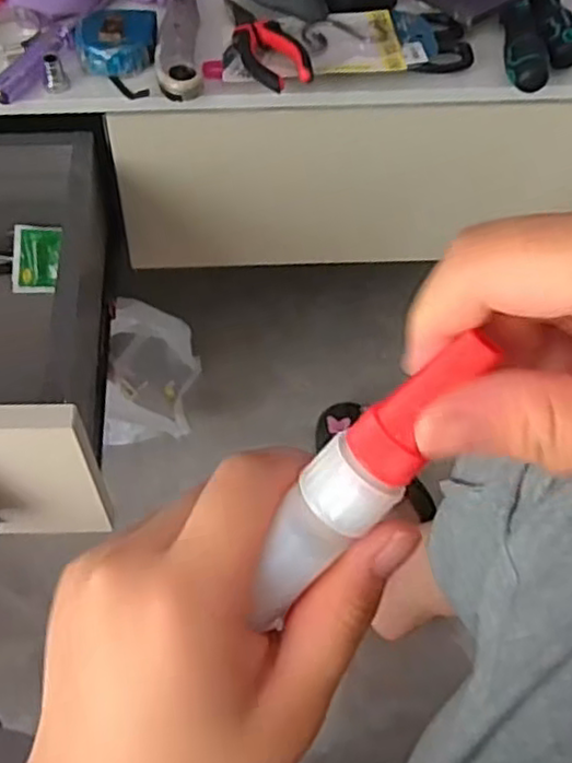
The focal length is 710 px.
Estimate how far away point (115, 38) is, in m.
0.603
